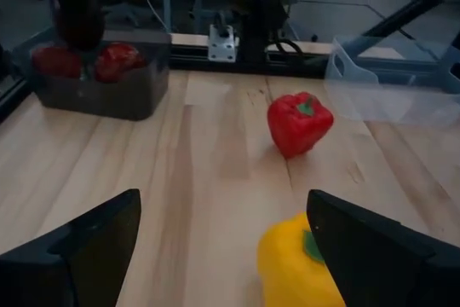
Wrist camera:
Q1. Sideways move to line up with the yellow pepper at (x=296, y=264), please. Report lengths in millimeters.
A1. From here, 47 millimeters to the right.

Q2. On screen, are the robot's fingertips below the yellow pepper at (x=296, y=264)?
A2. Nope.

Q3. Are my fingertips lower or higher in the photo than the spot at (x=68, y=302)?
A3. The fingertips are higher in the photo.

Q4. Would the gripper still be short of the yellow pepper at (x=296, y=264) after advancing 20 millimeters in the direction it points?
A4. Yep

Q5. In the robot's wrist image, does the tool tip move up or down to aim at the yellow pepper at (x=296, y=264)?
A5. Down in the wrist-cam view.

